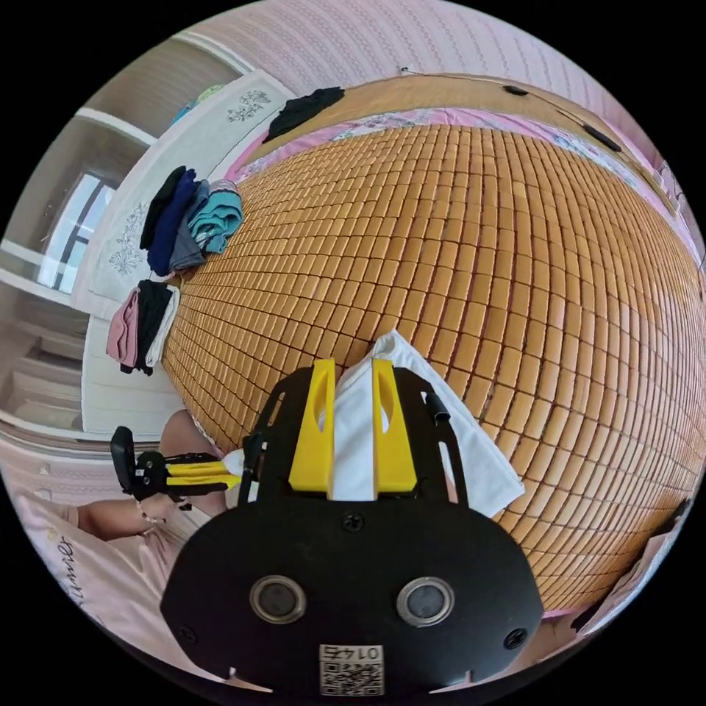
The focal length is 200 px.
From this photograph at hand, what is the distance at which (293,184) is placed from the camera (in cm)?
39.8

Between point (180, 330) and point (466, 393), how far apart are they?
2.421ft

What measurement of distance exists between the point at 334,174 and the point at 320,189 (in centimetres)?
5.1

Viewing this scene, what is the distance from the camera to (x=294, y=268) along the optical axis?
31.9 centimetres

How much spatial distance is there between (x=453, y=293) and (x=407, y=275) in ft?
0.201

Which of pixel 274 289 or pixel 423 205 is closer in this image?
pixel 423 205

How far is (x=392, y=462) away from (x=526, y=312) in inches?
8.62

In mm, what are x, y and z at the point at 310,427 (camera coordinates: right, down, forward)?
(-17, 27, 76)

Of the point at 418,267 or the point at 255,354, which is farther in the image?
the point at 255,354

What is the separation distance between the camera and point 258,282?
0.356 m

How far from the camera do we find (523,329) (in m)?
0.170

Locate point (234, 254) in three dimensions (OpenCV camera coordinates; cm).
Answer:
(-29.7, -26.1, 42.7)

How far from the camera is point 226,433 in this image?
32.4cm

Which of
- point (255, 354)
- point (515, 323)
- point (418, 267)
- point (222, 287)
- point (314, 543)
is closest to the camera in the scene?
point (314, 543)

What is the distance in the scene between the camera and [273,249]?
358 mm

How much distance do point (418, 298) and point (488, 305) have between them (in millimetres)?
80

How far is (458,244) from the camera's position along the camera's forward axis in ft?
0.706

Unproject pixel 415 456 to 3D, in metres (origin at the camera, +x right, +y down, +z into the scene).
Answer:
(0.022, 0.034, 0.065)

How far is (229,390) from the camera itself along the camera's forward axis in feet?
1.111

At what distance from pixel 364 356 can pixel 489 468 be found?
0.589 feet

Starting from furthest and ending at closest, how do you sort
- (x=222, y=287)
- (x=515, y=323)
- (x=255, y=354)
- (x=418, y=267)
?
(x=222, y=287)
(x=255, y=354)
(x=418, y=267)
(x=515, y=323)

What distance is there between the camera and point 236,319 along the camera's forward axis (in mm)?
360

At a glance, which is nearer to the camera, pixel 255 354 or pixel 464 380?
pixel 464 380
